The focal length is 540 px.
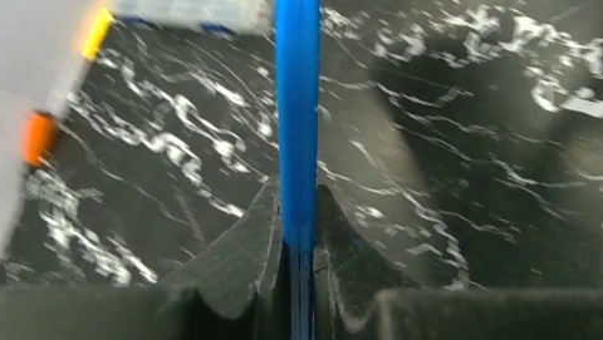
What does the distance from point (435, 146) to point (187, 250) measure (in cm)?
25.0

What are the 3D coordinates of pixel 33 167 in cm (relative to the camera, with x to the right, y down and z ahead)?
(-32.7, -0.4, 66.7)

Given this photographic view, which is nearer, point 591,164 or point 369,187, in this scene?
point 591,164

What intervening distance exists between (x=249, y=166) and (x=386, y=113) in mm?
136

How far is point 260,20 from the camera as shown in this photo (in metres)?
0.486

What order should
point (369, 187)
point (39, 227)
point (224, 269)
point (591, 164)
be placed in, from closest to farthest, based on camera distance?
point (224, 269) → point (591, 164) → point (369, 187) → point (39, 227)

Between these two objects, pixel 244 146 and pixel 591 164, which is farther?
pixel 244 146

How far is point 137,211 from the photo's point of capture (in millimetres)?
557

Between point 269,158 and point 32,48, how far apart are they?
0.337 metres

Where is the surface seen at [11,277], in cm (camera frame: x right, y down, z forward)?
(-34.1, 12.6, 65.3)

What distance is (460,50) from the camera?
40.0 cm

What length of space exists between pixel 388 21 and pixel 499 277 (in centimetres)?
21.4

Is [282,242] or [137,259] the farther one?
[137,259]

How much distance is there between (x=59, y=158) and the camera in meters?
0.641

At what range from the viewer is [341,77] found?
1.485 feet

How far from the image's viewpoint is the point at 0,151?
641 millimetres

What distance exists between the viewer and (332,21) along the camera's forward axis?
1.526 feet

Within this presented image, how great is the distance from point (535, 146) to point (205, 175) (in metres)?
0.292

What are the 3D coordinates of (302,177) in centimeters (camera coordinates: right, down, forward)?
(0.0, 0.1, 9.9)

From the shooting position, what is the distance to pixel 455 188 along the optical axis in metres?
0.388

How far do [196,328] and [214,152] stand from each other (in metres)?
0.481

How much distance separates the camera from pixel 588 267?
13.27 inches

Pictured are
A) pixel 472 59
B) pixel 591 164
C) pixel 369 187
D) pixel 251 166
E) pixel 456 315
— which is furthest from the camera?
pixel 251 166
